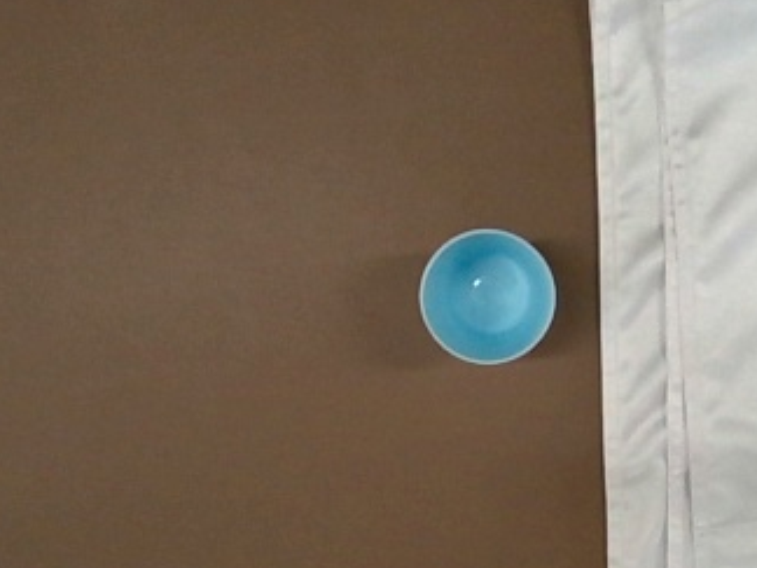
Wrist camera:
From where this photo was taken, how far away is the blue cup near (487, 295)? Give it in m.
about 0.583 metres

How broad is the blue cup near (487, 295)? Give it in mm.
about 83 millimetres

